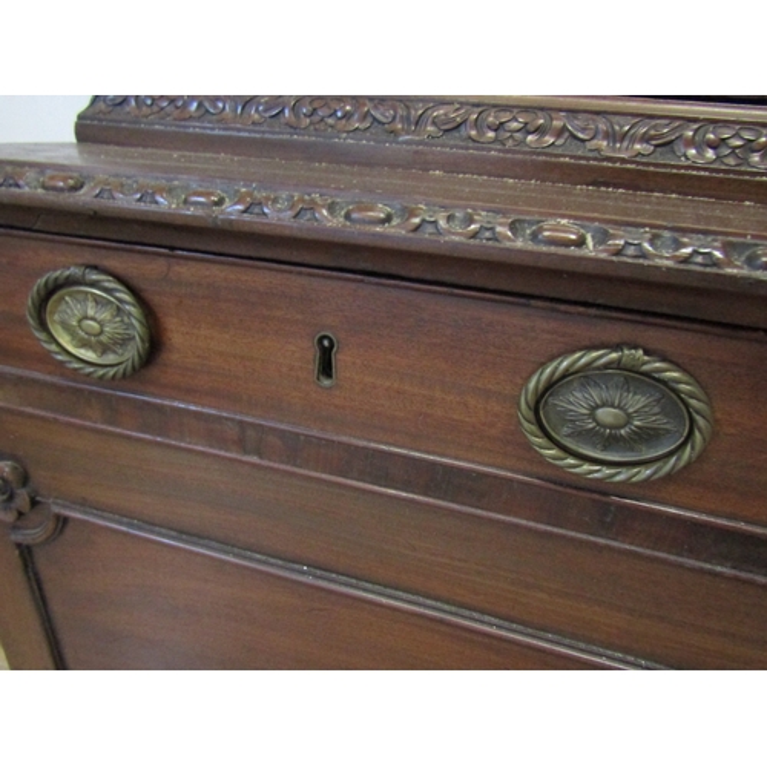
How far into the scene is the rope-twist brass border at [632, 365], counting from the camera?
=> 457 mm
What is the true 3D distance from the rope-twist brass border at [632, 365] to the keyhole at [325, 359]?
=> 145 mm
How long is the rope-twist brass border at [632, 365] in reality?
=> 83 mm
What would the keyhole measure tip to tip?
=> 26 mm
